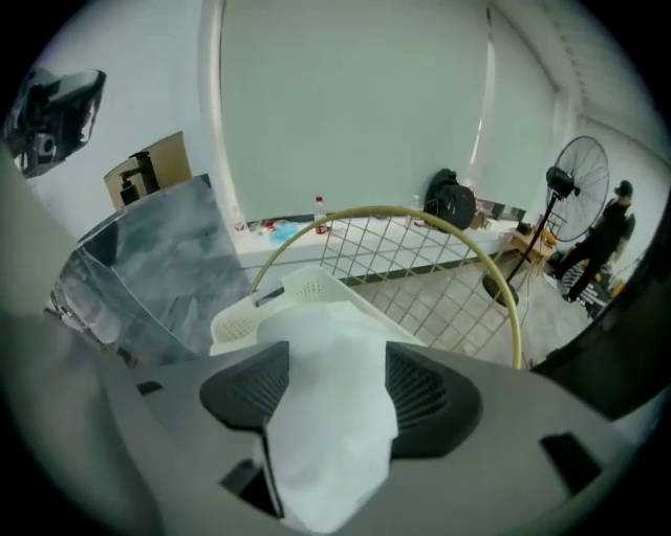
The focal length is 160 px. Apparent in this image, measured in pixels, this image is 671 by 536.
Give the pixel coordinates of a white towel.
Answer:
(329, 419)

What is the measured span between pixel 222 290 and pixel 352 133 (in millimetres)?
985

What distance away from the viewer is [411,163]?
34.02 inches

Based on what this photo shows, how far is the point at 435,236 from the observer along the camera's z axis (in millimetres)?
969

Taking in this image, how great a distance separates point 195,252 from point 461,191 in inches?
58.91

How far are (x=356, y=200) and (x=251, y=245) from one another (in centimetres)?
67.8

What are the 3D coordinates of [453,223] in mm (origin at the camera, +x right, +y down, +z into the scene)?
(796, -282, 904)

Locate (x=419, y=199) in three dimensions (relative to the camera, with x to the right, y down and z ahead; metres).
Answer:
(0.636, -0.497, 1.058)

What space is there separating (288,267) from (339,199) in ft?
1.635

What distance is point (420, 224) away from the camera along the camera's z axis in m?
1.003

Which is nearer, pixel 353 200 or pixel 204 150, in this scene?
pixel 204 150

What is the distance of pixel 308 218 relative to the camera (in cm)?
96.7

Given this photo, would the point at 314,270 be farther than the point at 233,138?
No

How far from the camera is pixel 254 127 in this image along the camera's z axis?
54.6 centimetres

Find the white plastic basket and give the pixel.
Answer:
[263, 309]

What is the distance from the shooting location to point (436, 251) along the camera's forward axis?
1061 mm

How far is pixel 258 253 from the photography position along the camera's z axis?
773 millimetres

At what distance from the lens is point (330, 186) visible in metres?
0.843
